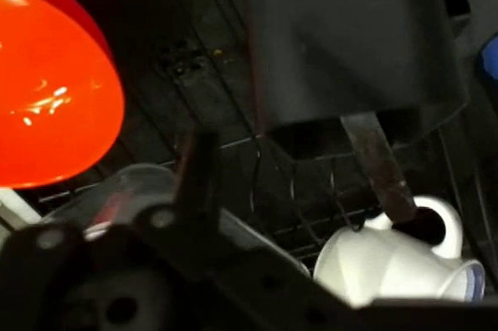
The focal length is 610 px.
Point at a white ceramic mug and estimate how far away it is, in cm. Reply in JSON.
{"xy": [375, 264], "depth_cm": 41.7}
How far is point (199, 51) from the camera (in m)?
0.380
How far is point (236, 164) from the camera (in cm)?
41.5
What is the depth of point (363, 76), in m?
0.150
